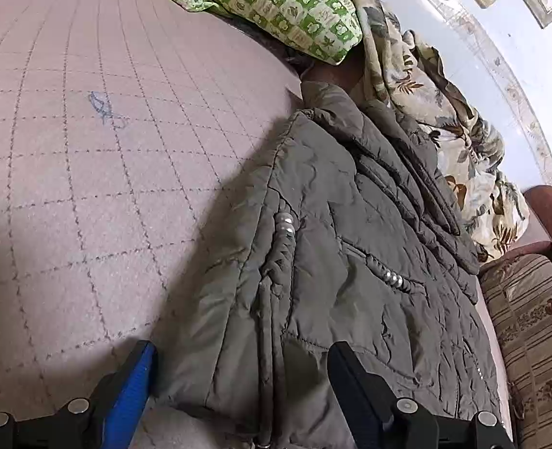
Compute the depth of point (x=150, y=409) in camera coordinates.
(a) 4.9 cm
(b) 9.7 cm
b

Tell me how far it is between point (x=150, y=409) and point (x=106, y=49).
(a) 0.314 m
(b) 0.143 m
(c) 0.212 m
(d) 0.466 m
a

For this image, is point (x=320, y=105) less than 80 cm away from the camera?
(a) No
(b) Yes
b

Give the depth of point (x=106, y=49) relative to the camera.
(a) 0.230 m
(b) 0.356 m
a

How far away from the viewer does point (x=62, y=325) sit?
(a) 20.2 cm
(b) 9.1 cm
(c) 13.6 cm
b

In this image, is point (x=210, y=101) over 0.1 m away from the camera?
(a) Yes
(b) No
a

